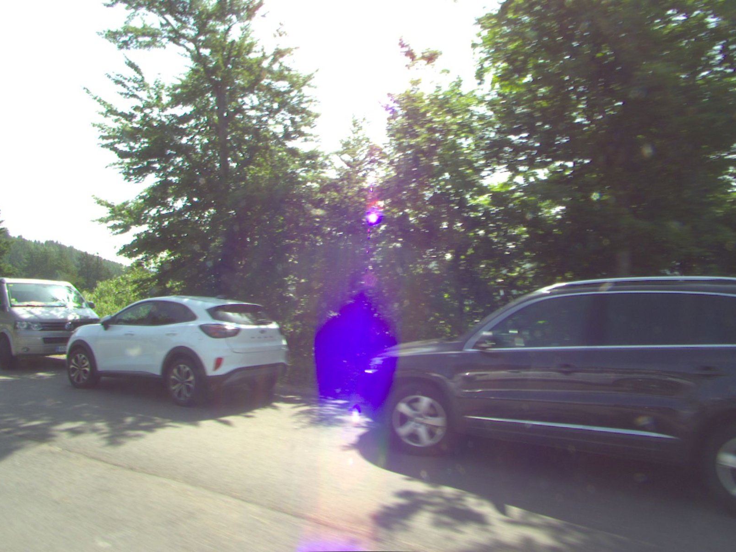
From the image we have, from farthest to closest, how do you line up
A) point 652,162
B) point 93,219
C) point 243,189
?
point 93,219, point 243,189, point 652,162

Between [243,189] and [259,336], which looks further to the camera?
[243,189]

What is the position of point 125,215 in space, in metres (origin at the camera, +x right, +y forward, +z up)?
(-6.77, 12.47, 1.62)

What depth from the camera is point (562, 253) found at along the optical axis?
7758 millimetres

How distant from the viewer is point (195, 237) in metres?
9.80

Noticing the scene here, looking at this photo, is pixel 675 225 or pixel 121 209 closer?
pixel 675 225

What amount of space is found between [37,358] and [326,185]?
8.44m

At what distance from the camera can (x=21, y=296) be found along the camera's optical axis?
12.2 m

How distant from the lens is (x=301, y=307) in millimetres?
10511

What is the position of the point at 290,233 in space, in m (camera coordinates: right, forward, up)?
(-1.81, 10.47, 0.93)

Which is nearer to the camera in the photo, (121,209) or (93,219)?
(121,209)

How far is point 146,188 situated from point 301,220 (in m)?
6.04

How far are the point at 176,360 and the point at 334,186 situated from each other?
5.18 m

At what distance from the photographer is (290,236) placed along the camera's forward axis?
10474 millimetres

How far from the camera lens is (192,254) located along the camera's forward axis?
969cm

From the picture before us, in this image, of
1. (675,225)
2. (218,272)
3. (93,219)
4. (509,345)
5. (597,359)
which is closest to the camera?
(597,359)

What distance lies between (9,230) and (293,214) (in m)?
30.4

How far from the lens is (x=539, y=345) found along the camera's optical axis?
3.87m

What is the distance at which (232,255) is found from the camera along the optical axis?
10571mm

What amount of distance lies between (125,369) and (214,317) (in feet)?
6.02

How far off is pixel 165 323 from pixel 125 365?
0.97m

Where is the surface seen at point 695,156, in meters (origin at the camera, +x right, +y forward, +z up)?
(4.95, 6.96, 1.74)

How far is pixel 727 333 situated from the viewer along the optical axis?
10.8 ft
